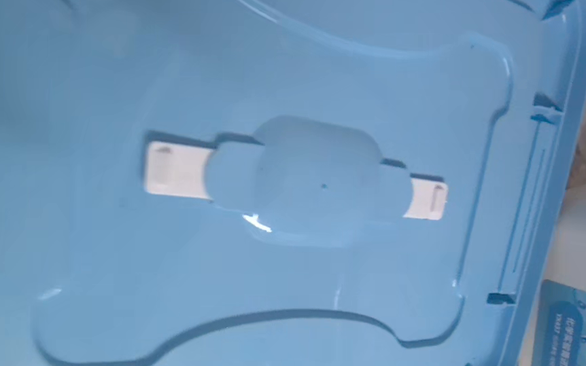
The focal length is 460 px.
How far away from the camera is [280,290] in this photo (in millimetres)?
207

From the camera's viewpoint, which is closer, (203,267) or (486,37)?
(203,267)

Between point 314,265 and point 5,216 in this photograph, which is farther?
point 314,265

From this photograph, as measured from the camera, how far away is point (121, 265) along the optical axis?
0.164 m

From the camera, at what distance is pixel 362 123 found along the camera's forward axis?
0.222 meters

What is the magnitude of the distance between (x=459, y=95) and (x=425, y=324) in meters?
0.116

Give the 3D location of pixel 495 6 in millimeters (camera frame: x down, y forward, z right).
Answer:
(-79, 264, 97)

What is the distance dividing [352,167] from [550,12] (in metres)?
0.153

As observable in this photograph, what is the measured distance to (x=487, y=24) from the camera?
0.860ft

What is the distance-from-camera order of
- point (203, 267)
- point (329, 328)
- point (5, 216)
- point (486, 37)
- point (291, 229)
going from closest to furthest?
point (5, 216) → point (203, 267) → point (291, 229) → point (329, 328) → point (486, 37)

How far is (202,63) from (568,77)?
0.232 meters

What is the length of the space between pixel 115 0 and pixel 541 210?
265 mm

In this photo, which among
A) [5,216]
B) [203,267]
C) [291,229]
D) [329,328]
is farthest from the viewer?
[329,328]

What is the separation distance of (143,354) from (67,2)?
12.4cm

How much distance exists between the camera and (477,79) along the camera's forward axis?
26.3cm

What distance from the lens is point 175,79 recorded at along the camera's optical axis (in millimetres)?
171

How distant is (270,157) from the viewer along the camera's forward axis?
196 millimetres

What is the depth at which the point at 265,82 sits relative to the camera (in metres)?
0.191

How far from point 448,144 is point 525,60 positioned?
69 millimetres

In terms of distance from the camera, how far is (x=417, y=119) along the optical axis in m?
0.241

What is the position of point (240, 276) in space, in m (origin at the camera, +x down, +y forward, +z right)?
(0.038, 0.194, -0.023)

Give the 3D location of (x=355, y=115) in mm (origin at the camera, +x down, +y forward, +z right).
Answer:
(-26, 219, 26)
